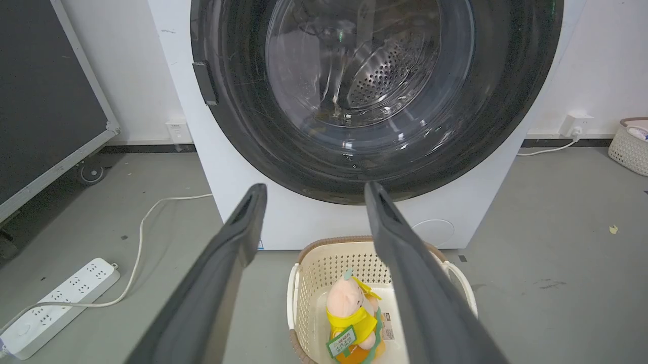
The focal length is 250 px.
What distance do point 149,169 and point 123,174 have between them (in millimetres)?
106

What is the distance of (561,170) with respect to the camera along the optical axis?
0.919 meters

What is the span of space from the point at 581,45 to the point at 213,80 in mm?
1202

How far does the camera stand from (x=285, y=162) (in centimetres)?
43.4

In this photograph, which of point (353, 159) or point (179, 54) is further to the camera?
point (353, 159)

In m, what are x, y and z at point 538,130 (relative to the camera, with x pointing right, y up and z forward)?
(0.917, 0.193, 1.003)

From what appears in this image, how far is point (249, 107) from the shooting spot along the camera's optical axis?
38.9cm

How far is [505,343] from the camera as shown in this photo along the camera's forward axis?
48.3cm

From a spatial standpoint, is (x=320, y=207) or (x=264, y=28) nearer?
(x=264, y=28)

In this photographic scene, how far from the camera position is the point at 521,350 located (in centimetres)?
47.1

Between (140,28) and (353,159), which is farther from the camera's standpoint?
(140,28)

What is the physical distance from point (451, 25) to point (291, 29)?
0.778 ft

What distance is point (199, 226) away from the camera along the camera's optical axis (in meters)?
0.764

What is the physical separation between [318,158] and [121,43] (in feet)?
3.064

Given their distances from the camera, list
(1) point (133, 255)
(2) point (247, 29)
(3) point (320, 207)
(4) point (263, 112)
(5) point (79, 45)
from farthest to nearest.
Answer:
(5) point (79, 45), (1) point (133, 255), (3) point (320, 207), (4) point (263, 112), (2) point (247, 29)

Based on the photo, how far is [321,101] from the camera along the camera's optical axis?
0.440 meters

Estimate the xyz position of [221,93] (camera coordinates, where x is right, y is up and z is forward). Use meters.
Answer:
(-0.147, 0.122, 0.364)

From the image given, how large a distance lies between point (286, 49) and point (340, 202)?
0.280 meters

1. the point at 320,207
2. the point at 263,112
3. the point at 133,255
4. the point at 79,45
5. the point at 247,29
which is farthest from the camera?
the point at 79,45

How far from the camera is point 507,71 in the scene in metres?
0.332

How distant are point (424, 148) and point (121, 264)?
0.822 metres

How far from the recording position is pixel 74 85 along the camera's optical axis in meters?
0.820

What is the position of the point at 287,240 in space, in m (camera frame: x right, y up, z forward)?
(-0.082, -0.162, 0.615)
